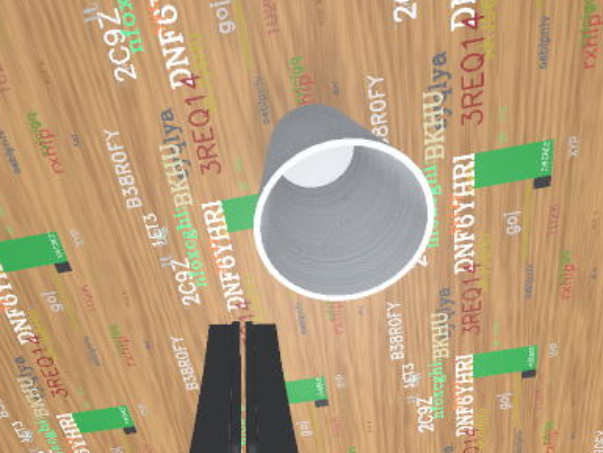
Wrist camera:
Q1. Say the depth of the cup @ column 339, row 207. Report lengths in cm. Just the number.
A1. 32.6

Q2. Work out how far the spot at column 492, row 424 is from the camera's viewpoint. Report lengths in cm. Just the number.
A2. 46.9

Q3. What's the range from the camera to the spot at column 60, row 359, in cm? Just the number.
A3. 39.8

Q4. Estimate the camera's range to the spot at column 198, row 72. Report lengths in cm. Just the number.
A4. 31.6

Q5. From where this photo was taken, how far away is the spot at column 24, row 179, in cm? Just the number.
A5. 33.2

